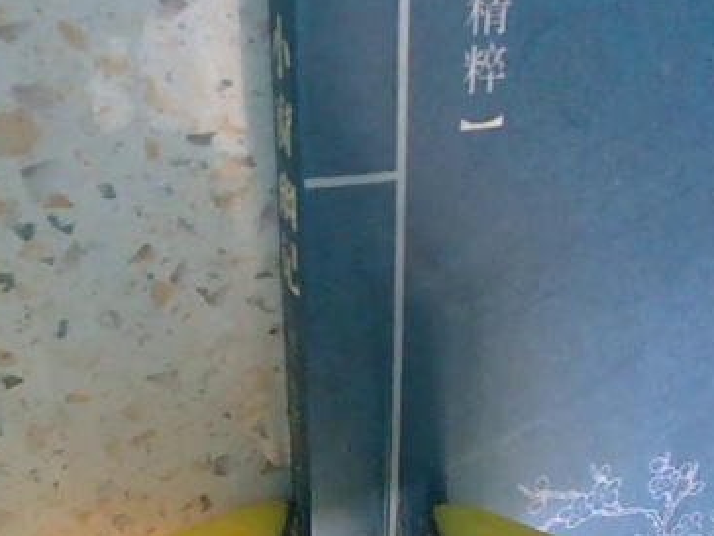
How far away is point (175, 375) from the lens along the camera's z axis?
0.08 meters

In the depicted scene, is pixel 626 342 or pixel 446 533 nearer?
pixel 446 533

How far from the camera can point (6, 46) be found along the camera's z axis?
0.06 m

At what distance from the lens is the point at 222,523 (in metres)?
0.08

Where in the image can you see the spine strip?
(352, 381)

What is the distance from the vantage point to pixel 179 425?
0.08 metres

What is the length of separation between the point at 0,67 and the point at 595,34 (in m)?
0.07

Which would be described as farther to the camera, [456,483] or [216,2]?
[456,483]

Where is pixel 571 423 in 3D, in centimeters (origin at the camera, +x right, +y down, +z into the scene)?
(3.3, 2.4, 11.8)

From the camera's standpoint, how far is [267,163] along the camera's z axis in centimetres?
7.5

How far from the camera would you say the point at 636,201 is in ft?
0.35

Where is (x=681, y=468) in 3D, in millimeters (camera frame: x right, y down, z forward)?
(53, 33, 125)

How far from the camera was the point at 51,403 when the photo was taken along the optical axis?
0.08 meters

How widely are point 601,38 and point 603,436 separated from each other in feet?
0.20

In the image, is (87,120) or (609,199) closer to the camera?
(87,120)

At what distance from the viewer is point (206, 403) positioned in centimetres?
8.3

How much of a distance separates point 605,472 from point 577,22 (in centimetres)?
7.1

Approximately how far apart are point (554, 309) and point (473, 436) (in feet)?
0.07
